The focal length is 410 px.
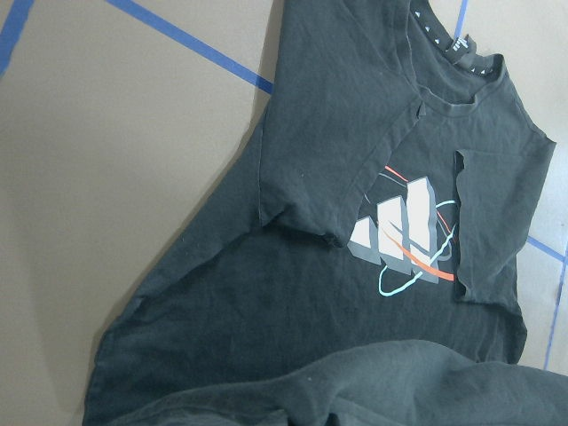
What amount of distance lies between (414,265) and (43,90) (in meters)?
0.390

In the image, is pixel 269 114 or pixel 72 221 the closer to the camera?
pixel 72 221

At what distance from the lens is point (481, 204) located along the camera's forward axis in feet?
1.740

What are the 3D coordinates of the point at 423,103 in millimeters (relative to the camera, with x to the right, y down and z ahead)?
(155, -125, 460)

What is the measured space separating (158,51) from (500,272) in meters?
0.500

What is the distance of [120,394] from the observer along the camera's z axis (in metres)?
0.296

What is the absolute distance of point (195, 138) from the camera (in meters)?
0.321

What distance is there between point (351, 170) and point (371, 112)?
0.062 meters

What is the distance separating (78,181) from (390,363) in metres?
0.226

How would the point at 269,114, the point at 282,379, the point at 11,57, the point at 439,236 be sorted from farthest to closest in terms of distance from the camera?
1. the point at 439,236
2. the point at 269,114
3. the point at 11,57
4. the point at 282,379

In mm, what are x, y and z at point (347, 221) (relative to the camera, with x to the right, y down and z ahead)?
(60, 6, 396)

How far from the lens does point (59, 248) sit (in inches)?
10.73

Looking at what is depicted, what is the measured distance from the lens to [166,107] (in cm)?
30.8

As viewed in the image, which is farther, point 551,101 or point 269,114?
point 551,101

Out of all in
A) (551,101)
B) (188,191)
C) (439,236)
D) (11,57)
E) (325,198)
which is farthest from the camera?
(551,101)

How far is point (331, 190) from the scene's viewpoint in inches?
15.37

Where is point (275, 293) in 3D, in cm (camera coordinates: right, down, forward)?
(-0.8, 6.9, 36.4)

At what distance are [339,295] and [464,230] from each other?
21.0cm

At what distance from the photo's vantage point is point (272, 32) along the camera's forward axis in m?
0.355

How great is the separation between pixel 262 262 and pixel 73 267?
0.145m

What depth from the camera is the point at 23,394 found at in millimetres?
264

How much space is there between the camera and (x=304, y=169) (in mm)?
370
